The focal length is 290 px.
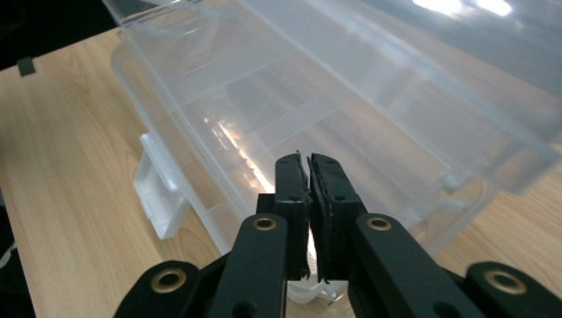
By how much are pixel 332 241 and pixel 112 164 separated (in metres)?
0.321

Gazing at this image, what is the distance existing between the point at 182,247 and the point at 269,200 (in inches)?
8.27

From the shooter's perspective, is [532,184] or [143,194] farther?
[532,184]

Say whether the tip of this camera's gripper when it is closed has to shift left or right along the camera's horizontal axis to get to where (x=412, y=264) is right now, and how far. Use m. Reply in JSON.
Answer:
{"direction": "right", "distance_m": 0.017}

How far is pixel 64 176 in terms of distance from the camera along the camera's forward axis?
1.035 feet

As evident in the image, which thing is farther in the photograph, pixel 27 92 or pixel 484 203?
pixel 27 92

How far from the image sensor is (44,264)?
0.261 m

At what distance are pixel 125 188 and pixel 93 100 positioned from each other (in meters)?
0.164

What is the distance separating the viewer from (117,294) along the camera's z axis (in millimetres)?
245

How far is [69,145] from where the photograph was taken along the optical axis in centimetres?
34.2

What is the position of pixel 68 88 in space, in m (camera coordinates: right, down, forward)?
(-0.299, -0.100, 0.403)

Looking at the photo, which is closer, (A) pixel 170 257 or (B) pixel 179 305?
(B) pixel 179 305

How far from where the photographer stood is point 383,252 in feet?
0.198

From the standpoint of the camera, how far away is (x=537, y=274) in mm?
246

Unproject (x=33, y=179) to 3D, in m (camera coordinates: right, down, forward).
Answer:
(-0.271, 0.023, 0.314)

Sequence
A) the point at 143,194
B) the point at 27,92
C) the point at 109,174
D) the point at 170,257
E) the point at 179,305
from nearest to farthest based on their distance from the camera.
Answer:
1. the point at 179,305
2. the point at 143,194
3. the point at 170,257
4. the point at 109,174
5. the point at 27,92

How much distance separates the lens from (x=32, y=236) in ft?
0.906

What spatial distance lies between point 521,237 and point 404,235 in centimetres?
28.3

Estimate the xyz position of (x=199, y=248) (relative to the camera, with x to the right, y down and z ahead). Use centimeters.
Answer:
(-7.6, 8.4, 26.9)

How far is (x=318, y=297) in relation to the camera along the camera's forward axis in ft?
0.789

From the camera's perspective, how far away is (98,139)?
346 millimetres

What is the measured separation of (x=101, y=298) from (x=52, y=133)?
0.745ft

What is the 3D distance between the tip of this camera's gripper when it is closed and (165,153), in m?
0.140

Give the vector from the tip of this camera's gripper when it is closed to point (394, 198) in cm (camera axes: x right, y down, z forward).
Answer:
(10.0, 3.1, 16.3)

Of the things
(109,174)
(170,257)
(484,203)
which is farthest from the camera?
(109,174)

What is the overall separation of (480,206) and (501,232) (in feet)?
0.094

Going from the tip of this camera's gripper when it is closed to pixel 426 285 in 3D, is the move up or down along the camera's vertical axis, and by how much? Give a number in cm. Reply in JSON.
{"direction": "down", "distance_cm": 1.6}
